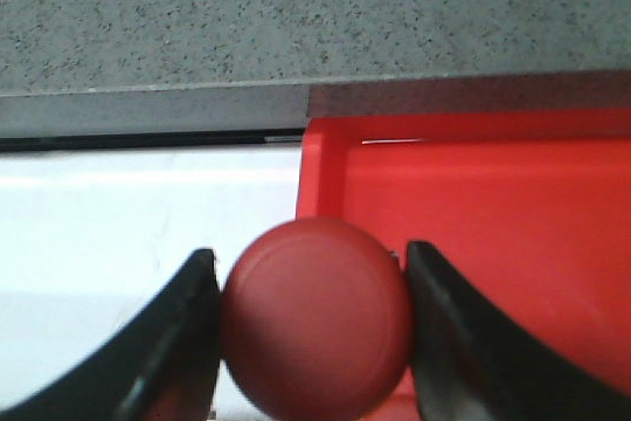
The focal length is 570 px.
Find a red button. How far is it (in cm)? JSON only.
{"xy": [318, 317], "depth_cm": 9.8}
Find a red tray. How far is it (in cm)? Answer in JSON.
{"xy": [522, 218], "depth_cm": 34.5}
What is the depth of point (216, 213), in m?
0.397
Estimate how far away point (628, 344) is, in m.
0.301
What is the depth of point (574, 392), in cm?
6.6
